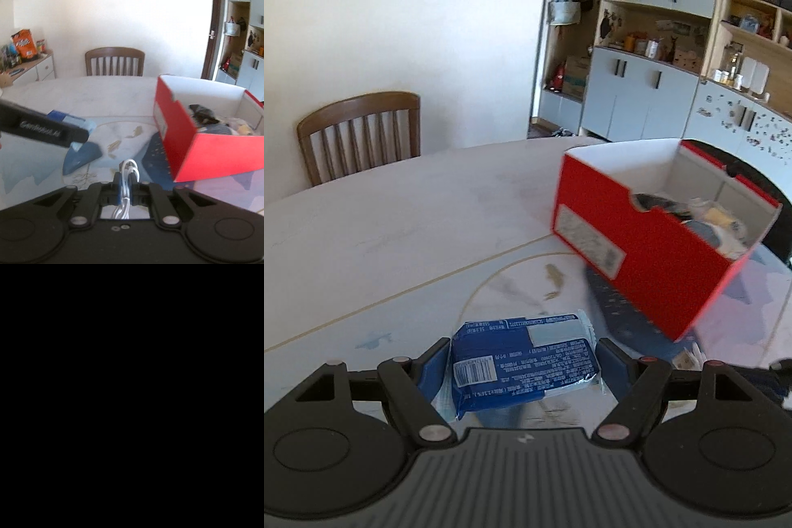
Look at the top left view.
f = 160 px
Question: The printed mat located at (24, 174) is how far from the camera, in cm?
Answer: approx. 23.3cm

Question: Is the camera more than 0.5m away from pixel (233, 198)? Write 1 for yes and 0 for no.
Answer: 0

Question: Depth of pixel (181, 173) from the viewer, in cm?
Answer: approx. 22.9cm

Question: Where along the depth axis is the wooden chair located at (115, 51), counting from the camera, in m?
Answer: approx. 1.073m

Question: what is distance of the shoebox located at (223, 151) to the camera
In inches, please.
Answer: approx. 7.9in

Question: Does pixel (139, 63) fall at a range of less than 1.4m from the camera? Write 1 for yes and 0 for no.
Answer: 1

